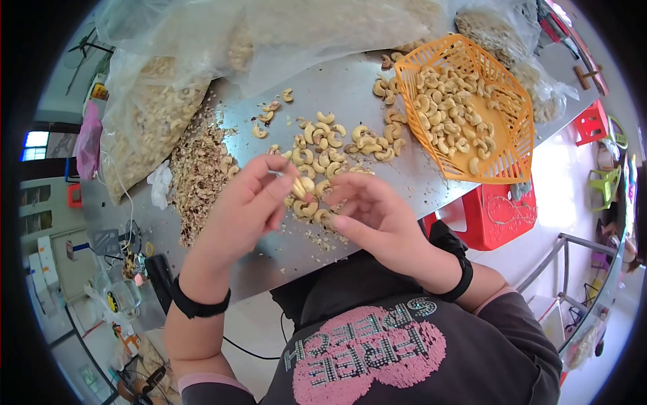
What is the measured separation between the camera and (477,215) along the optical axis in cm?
49.5

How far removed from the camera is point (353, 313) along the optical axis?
24.6cm

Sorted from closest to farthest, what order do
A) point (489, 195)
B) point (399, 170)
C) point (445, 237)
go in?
point (445, 237)
point (399, 170)
point (489, 195)

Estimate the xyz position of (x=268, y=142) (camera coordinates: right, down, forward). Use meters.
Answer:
(-0.103, -0.109, 0.289)

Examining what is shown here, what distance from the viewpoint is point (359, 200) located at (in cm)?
23.1

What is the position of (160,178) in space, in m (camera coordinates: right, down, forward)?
(-0.344, -0.070, 0.293)

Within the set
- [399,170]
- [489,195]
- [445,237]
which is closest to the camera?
[445,237]

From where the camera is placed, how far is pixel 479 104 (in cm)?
25.2

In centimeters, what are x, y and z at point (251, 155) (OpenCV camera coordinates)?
(-13.0, -9.1, 29.2)

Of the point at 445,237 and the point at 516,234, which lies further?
the point at 516,234

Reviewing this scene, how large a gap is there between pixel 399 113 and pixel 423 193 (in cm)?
12.2

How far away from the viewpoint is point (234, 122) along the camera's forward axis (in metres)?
0.286

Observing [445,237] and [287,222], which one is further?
[287,222]

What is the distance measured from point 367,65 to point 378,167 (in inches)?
6.73

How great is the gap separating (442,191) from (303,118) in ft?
0.764

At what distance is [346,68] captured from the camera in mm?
266

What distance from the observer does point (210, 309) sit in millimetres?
176

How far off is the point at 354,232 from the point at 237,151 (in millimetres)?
233

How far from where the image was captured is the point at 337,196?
0.221 meters

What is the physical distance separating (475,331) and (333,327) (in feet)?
0.547

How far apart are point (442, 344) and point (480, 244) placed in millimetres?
484

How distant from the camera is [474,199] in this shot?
1.624 feet

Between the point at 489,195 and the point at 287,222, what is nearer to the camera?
the point at 287,222
